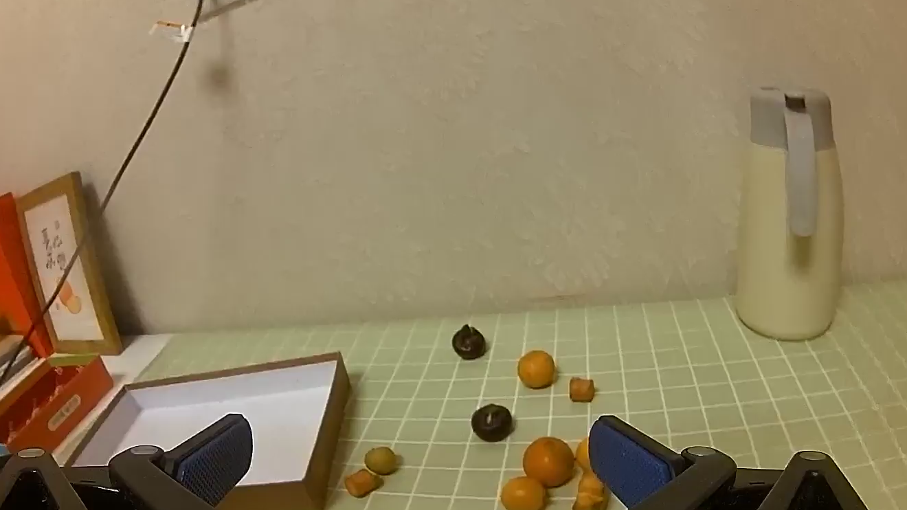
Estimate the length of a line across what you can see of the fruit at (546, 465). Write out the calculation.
True span ≈ 3.9 cm
Edge pixels: (537, 481), (562, 440)
Apparent span = √((562 − 537)² + (481 − 440)²) = 48 px
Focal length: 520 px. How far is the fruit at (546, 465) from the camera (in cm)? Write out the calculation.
Depth = focal length × true span ÷ apparent span = 520 × 3.9 ÷ 48 = 42.2 cm
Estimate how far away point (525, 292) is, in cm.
68.7
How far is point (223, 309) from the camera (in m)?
0.832
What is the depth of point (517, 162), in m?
0.612
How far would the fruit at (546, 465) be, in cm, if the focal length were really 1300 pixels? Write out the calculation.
Depth = focal length × true span ÷ apparent span = 1300 × 3.9 ÷ 48 = 105.6 cm
